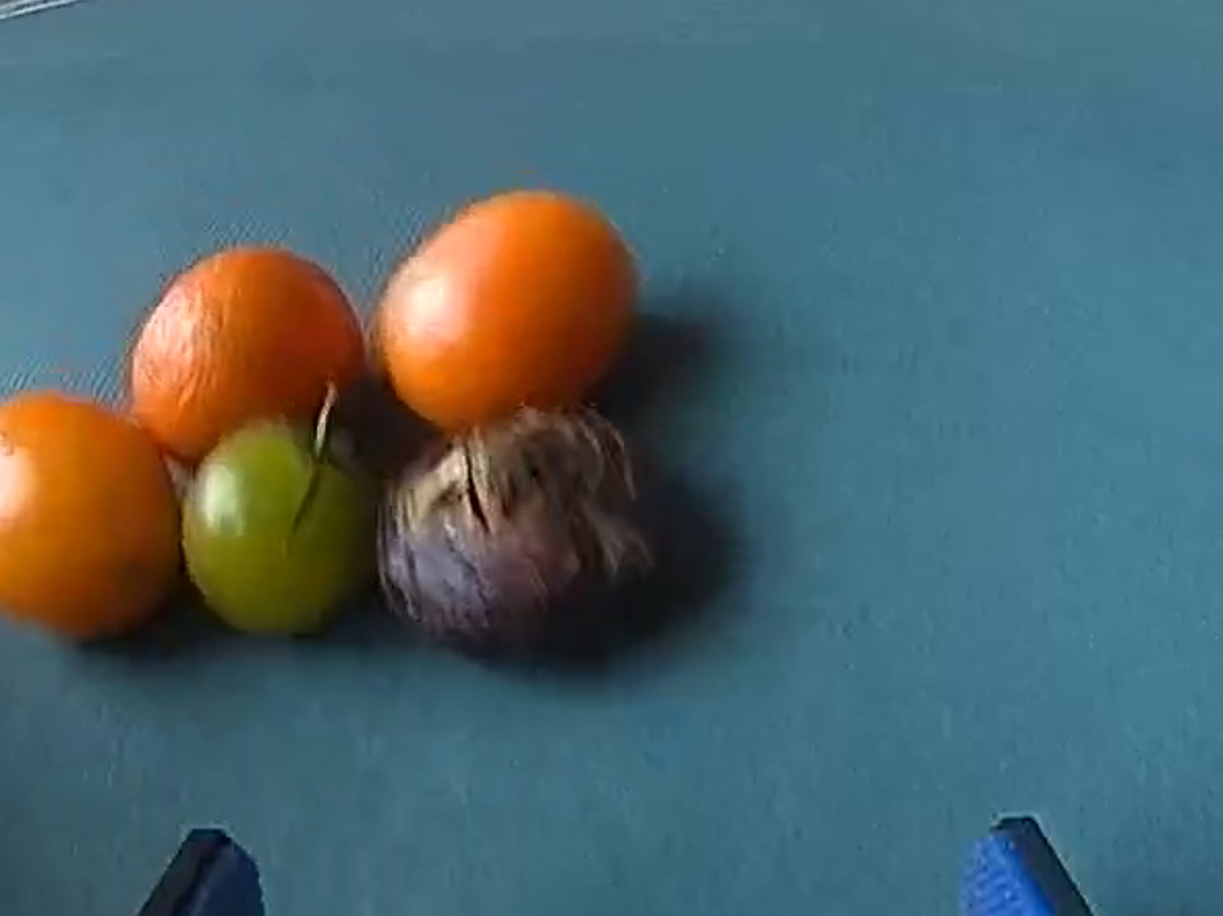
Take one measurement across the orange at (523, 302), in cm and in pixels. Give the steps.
Physical size ≈ 4.0 cm
Opposite edges: (378, 336), (637, 277)
Size in pixels = √((637 − 378)² + (336 − 277)²) = 266 px
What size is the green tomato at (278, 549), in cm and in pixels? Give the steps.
Physical size ≈ 3.0 cm
Opposite edges: (278, 423), (278, 633)
Size in pixels = 633 − 423 = 210 px
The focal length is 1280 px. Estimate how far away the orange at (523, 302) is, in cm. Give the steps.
Distance from the camera = focal length × physical size ÷ size in pixels = 1280 × 4.0 ÷ 266 = 19.2 cm
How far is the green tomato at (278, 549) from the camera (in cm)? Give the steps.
Distance from the camera = focal length × physical size ÷ size in pixels = 1280 × 3.0 ÷ 210 = 18.3 cm
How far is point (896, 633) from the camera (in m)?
0.168
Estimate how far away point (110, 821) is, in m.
0.167
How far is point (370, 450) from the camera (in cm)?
19.9
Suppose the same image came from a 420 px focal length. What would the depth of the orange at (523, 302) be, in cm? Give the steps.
Distance from the camera = focal length × physical size ÷ size in pixels = 420 × 4.0 ÷ 266 = 6.3 cm
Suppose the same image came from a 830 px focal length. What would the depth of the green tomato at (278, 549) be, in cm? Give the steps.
Distance from the camera = focal length × physical size ÷ size in pixels = 830 × 3.0 ÷ 210 = 11.9 cm
